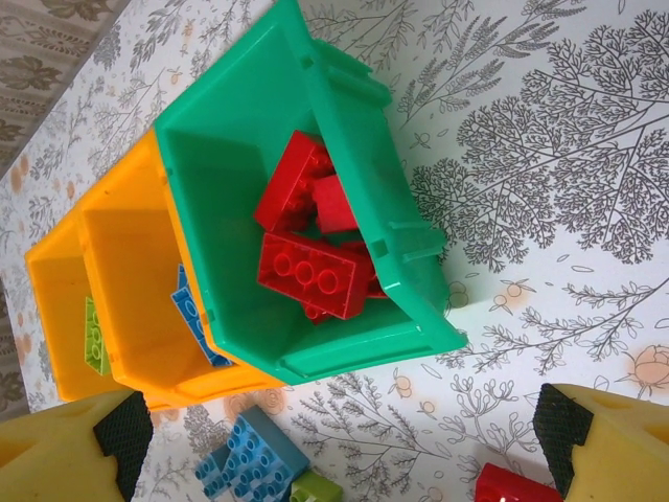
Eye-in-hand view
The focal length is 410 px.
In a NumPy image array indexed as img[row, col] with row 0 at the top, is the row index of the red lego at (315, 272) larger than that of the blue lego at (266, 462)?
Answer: No
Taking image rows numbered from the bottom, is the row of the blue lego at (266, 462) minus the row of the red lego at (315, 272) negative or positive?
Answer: Negative
